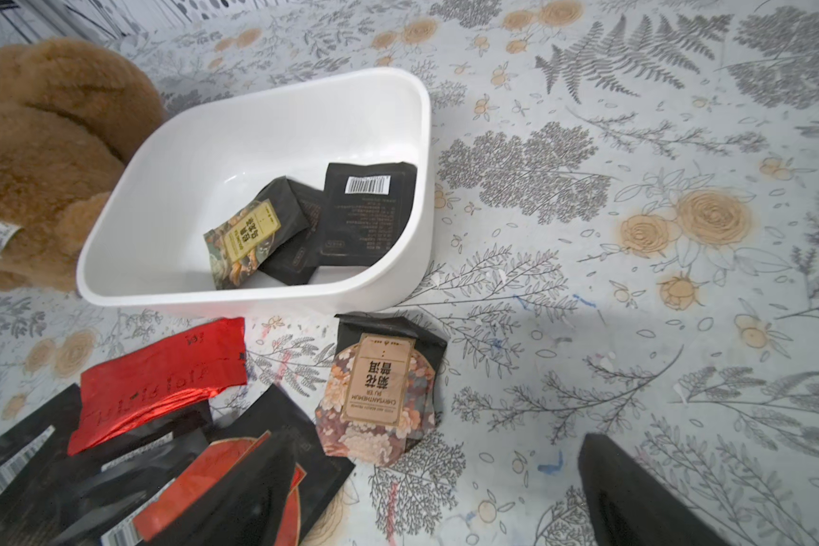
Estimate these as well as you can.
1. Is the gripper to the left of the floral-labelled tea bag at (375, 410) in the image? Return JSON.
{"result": false}
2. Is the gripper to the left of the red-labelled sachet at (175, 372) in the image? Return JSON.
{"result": false}
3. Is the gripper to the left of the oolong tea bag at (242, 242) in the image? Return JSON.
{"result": false}
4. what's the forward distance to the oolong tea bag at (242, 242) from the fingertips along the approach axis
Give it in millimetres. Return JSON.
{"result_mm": 182}
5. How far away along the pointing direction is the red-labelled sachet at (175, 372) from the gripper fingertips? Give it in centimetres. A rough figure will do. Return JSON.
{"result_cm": 9}
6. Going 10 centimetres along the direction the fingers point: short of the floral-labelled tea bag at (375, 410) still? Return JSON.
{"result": false}
